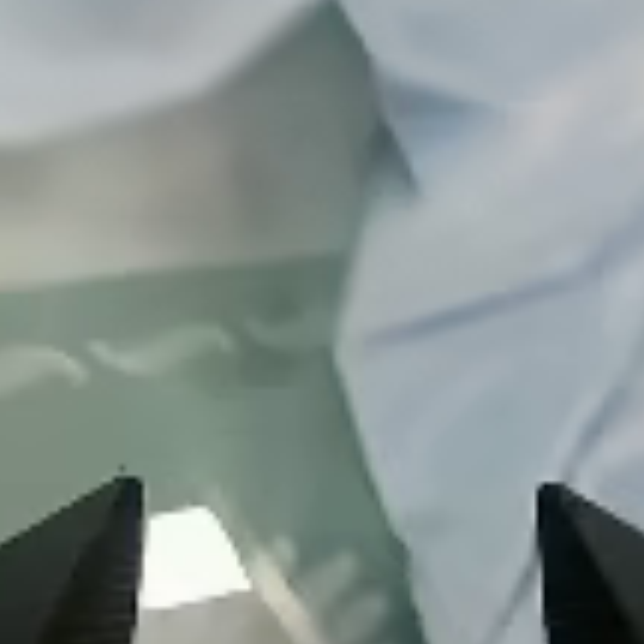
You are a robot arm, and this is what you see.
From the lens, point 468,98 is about 31.3 cm away.
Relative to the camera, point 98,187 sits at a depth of 27.9 cm.
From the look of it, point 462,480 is 35.4 cm from the camera.
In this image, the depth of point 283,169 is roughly 29.7 cm.
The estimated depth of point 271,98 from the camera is 29.0 cm.
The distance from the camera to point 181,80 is 27.9 cm.
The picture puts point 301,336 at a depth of 31.5 cm.
